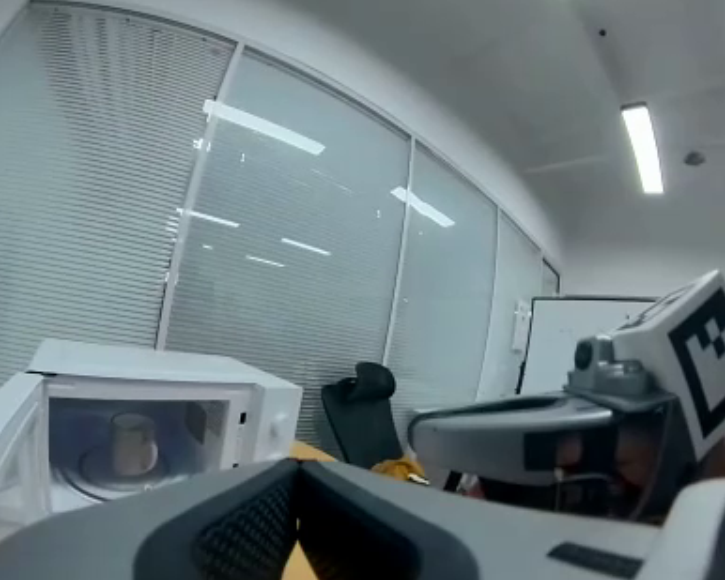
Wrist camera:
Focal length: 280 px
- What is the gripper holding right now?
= Nothing
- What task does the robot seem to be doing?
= Possibly using the microwave to heat a cup
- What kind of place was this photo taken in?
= It looks like an office or lab room with glass partition walls and blinds.
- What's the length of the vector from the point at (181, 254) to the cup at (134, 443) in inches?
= 29.9
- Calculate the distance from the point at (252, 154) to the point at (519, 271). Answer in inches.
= 101.1
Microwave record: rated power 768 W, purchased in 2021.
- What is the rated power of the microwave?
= The microwave's rated power is 768 W.
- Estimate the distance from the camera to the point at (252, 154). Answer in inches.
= 43.2
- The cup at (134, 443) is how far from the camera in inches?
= 12.5
